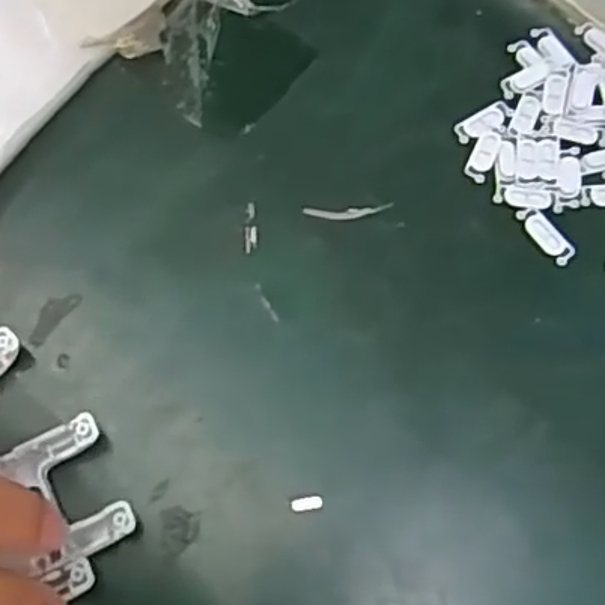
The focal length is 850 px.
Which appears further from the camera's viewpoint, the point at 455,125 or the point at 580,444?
the point at 455,125

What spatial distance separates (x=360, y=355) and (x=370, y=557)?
6.3 cm

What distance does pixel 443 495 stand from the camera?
276mm

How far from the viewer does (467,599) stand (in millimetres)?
266

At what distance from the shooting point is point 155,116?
31.7 cm

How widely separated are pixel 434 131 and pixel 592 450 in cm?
12.4

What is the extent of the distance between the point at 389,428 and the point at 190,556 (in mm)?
75

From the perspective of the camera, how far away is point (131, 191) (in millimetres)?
305

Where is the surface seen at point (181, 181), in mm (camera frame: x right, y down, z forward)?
(-45, -45, 308)

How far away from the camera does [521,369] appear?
0.288 meters

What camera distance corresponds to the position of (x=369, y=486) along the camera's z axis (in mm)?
278

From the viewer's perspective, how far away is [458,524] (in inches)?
10.75

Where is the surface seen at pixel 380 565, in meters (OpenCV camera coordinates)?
(0.023, 0.080, 0.270)

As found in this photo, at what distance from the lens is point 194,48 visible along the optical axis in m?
0.328

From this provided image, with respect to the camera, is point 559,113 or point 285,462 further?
point 559,113

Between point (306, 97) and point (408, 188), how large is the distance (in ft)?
0.177

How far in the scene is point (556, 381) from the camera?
0.288 meters

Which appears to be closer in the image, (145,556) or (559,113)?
(145,556)

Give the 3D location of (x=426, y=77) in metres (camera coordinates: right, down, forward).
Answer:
(0.048, -0.086, 0.321)

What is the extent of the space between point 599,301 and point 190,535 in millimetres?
158

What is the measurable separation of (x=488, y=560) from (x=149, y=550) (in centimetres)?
10.4
